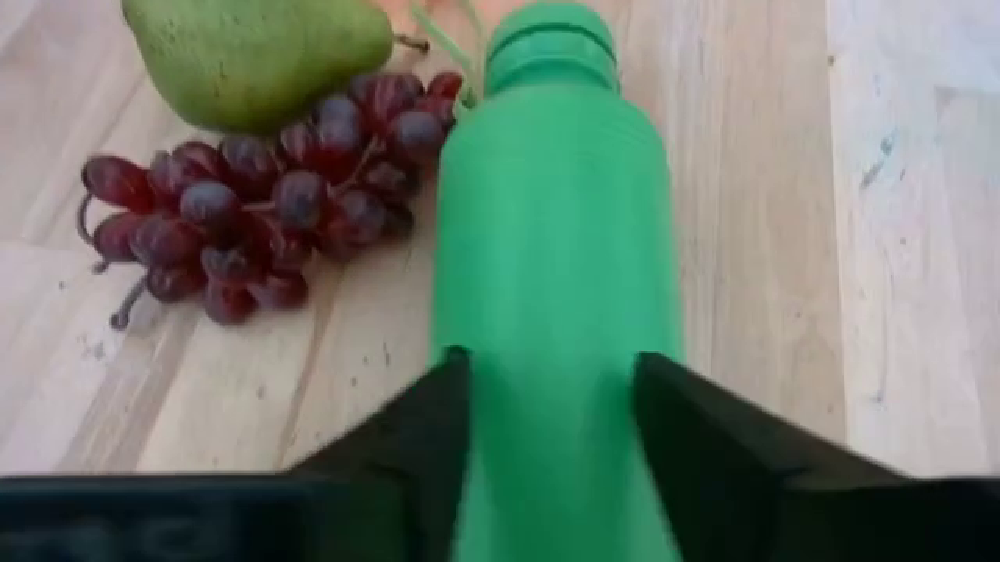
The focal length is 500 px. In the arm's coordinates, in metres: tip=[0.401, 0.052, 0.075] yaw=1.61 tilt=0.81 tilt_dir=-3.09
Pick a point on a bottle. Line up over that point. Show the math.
Bottle: pixel (557, 281)
Going straight down, the gripper lands at: (551, 367)
Error right in the image ≈ 0.001 m
Error up in the image ≈ 0.017 m
Image right, in the arm's axes = (cos(yaw), sin(yaw)) = (cos(1.61), sin(1.61)) = (-0.039, 0.999)
Image up, in the arm's axes = (-sin(yaw), cos(yaw)) = (-0.999, -0.039)
Move = error right · image right + error up · image up = 0.001 · (-0.039, 0.999) + 0.017 · (-0.999, -0.039) = (-0.017, 0.000) m
New position = tip + move = (0.401, 0.052) + (-0.017, 0.000) = (0.384, 0.052) m
Length of the move = √((-0.017)² + 0.000²) = 0.017 m
Lined up to begin with (within 0.02 m)? 0.017 < 0.02, so yes
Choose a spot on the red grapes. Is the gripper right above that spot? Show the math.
Red grapes: pixel (249, 211)
Going straight down, the gripper lands at: (551, 367)
Error right in the image ≈ -0.097 m
Error up in the image ≈ 0.063 m
Image right, in the arm's axes = (cos(yaw), sin(yaw)) = (cos(1.61), sin(1.61)) = (-0.039, 0.999)
Image up, in the arm's axes = (-sin(yaw), cos(yaw)) = (-0.999, -0.039)
Move = error right · image right + error up · image up = -0.097 · (-0.039, 0.999) + 0.063 · (-0.999, -0.039) = (-0.059, -0.099) m
New position = tip + move = (0.401, 0.052) + (-0.059, -0.099) = (0.342, -0.047) m
Length of the move = √((-0.059)² + (-0.099)²) = 0.115 m
Lined up (within 0.02 m)? 0.115 ≥ 0.02, so no
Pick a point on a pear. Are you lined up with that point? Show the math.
Pear: pixel (249, 56)
Going straight down, the gripper lands at: (551, 367)
Error right in the image ≈ -0.098 m
Error up in the image ≈ 0.113 m
Image right, in the arm's axes = (cos(yaw), sin(yaw)) = (cos(1.61), sin(1.61)) = (-0.039, 0.999)
Image up, in the arm's axes = (-sin(yaw), cos(yaw)) = (-0.999, -0.039)
Move = error right · image right + error up · image up = -0.098 · (-0.039, 0.999) + 0.113 · (-0.999, -0.039) = (-0.109, -0.102) m
New position = tip + move = (0.401, 0.052) + (-0.109, -0.102) = (0.292, -0.050) m
Length of the move = √((-0.109)² + (-0.102)²) = 0.149 m
Lined up (within 0.02 m)? 0.149 ≥ 0.02, so no
